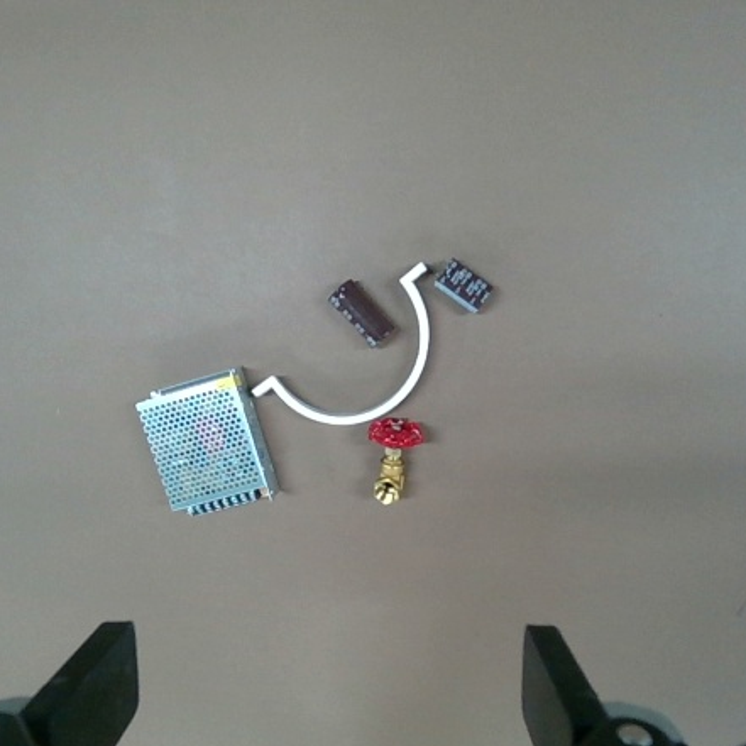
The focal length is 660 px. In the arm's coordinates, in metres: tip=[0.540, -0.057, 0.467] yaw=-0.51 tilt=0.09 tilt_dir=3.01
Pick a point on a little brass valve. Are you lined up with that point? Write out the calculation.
Little brass valve: at (393, 432)
Going straight down, the gripper lands at: (401, 421)
Gap right in the image ≈ -0.007 m
Gap up in the image ≈ -0.010 m
Image right, in the arm's axes = (cos(yaw), sin(yaw)) = (cos(-0.51), sin(-0.51)) = (0.873, -0.488)
Image up, in the arm's axes = (-sin(yaw), cos(yaw)) = (0.488, 0.873)
Move = gap right * image right + gap up * image up = -0.007 * (0.873, -0.488) + (-0.010) * (0.488, 0.873) = (-0.011, -0.005) m
Target = tip + move = (0.540, -0.057) + (-0.011, -0.005) = (0.529, -0.062) m
Length of the move = sqrt((-0.011)^2 + (-0.005)^2) = 0.012 m
Lined up (within 0.02 m)? 0.012 < 0.02, so yes
